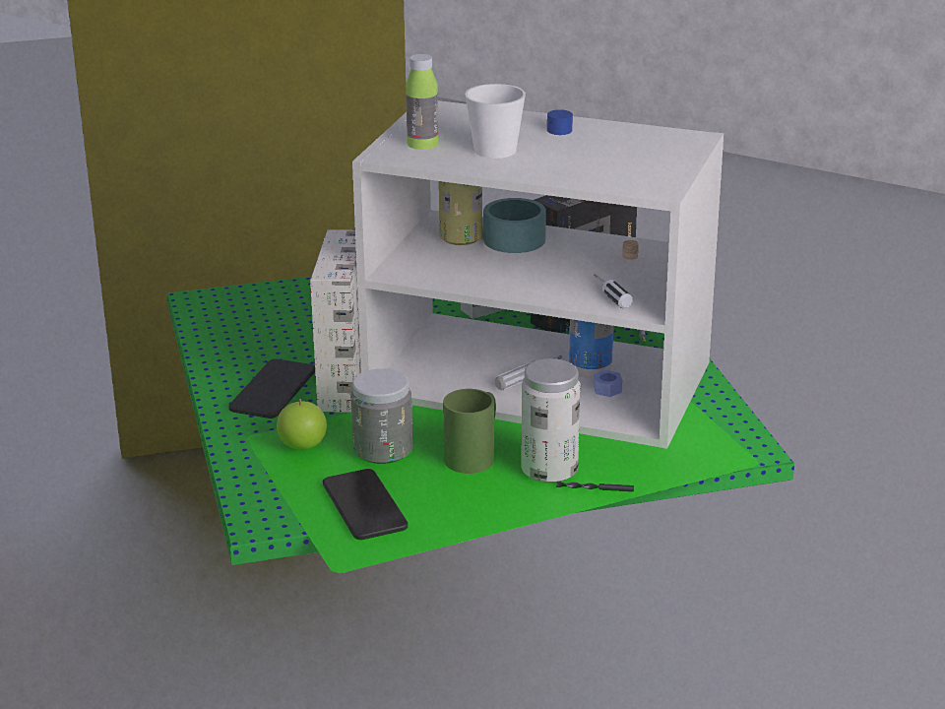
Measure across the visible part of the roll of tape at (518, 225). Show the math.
Real size ≈ 9.0 cm
Edge pixels: (483, 225), (545, 225)
Size in pixels = 545 - 483 = 62 px
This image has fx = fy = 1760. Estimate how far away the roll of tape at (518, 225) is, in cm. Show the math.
Depth = focal length * real size / size in pixels = 1760 * 9.0 / 62 = 255.5 cm
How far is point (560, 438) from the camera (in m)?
2.327
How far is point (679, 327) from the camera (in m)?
2.392
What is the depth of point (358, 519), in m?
2.275
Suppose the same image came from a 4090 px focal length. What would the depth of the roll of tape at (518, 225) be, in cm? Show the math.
Depth = focal length * real size / size in pixels = 4090 * 9.0 / 62 = 593.7 cm
